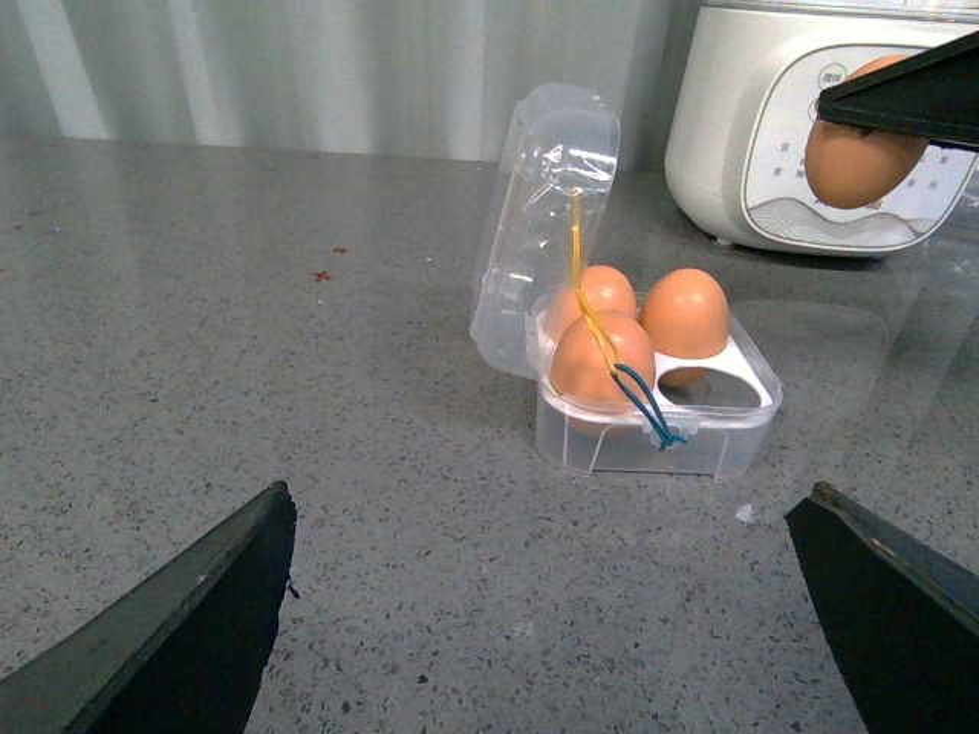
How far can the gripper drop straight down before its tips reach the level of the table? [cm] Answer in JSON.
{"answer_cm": 9.6}
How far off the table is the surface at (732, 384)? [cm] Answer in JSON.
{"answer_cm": 2.8}
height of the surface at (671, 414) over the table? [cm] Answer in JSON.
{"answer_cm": 3.5}
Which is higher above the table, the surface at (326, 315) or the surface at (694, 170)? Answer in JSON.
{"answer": "surface at (694, 170)"}
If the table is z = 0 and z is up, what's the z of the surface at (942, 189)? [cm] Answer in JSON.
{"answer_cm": 6.9}
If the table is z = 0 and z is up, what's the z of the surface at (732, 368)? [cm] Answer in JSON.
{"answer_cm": 3.4}
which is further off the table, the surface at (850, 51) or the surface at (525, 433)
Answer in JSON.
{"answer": "surface at (850, 51)"}
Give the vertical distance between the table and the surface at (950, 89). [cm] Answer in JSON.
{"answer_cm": 14.9}
